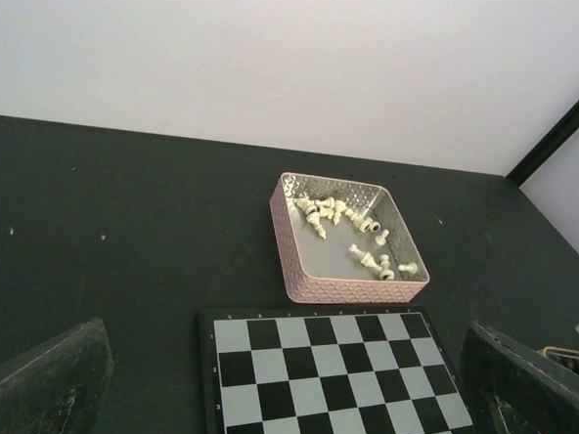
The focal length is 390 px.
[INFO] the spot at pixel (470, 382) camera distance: 9.1 cm
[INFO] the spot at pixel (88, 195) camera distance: 44.4 cm
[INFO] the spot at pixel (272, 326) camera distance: 38.8 cm
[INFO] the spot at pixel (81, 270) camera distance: 37.8 cm
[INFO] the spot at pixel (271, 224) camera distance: 51.4 cm
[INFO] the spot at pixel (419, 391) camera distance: 39.4 cm
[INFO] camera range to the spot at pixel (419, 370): 41.1 cm
